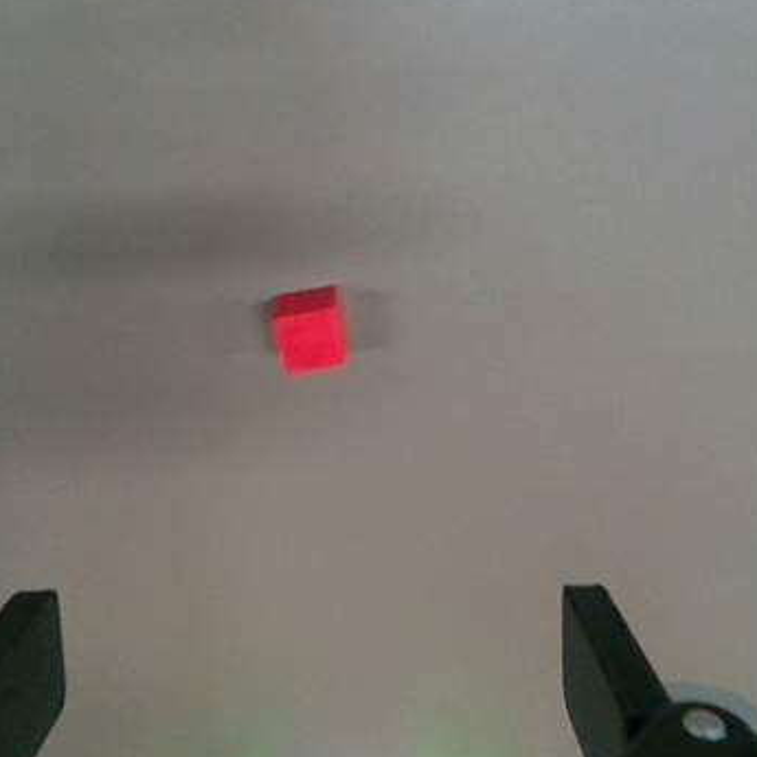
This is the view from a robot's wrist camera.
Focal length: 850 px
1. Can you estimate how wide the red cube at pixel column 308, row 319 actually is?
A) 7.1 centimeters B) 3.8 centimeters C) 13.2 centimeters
B
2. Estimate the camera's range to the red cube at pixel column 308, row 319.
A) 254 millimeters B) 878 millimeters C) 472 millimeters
C
